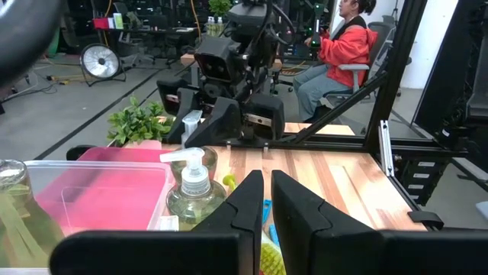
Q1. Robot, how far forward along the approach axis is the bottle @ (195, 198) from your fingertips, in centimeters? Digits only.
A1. 10.2

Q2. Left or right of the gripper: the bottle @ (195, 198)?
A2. left

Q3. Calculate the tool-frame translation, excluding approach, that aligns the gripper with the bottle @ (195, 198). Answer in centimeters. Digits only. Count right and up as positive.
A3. (-5.7, -7.5)

